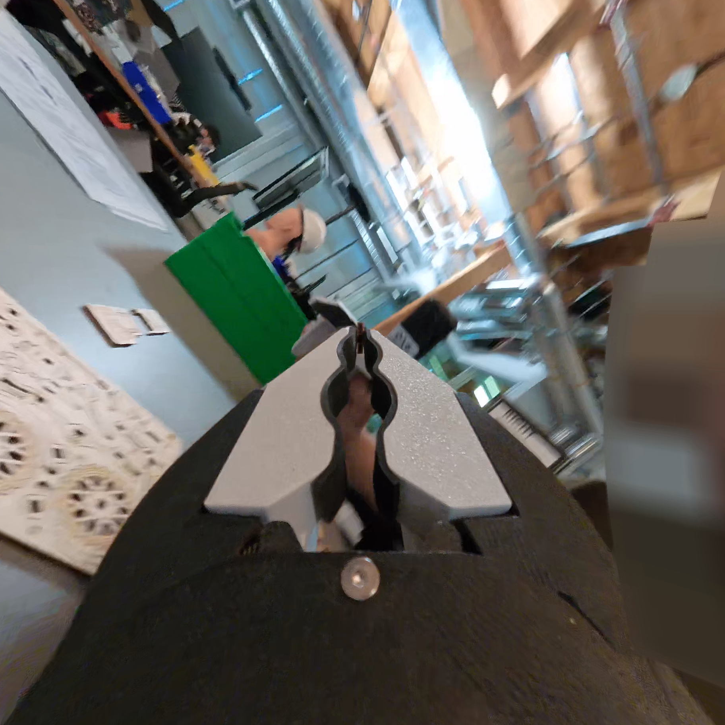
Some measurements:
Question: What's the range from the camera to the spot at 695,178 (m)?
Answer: 2.006m

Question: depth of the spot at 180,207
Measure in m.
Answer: 2.837m

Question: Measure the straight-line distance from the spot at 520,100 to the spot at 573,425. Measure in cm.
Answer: 301.8cm

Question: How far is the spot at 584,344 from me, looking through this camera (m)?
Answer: 2.705m

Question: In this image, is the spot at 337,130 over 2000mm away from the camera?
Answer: Yep

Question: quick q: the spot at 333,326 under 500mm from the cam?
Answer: Yep

